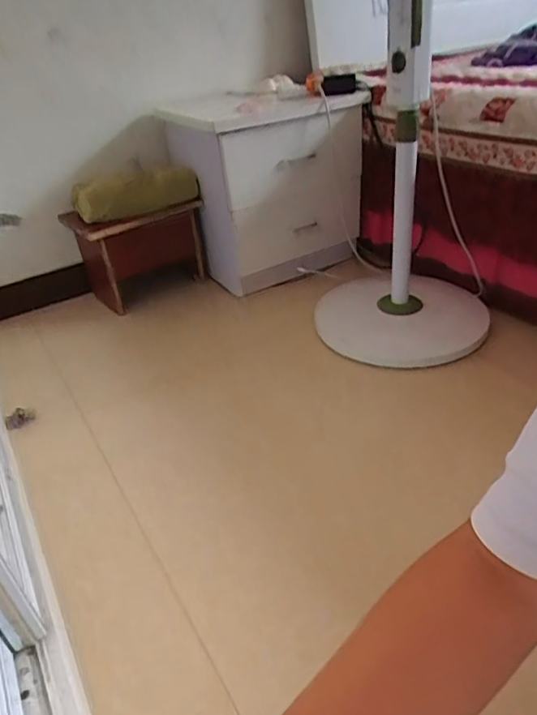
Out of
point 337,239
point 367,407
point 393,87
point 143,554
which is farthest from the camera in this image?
point 337,239

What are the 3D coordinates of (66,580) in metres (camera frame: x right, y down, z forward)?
(-0.310, 0.343, 0.793)

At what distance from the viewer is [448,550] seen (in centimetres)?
33.7

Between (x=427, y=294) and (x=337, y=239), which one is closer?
(x=427, y=294)

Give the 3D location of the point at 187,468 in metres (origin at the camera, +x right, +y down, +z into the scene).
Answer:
(-0.164, 0.227, 1.050)

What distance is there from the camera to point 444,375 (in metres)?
1.146

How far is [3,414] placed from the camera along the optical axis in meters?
1.111

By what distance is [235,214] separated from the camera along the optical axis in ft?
4.331

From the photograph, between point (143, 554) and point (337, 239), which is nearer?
point (143, 554)

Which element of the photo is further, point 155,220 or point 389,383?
point 155,220

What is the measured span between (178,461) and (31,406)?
0.372 meters

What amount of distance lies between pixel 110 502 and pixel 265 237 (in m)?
0.816

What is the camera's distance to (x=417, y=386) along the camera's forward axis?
1152 mm

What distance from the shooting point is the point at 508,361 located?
3.659 feet

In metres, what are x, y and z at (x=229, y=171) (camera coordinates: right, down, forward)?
(-0.094, -0.443, 1.229)

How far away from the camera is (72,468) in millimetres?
1006

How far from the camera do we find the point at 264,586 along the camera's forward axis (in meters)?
0.773

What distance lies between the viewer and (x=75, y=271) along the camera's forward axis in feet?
5.207

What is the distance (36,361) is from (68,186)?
1.811 feet

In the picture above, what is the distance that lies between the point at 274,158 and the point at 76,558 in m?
0.998

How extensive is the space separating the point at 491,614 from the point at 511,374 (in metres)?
0.900

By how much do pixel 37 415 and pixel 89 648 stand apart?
0.576m

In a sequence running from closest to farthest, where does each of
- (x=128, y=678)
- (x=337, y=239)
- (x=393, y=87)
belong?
(x=128, y=678)
(x=393, y=87)
(x=337, y=239)
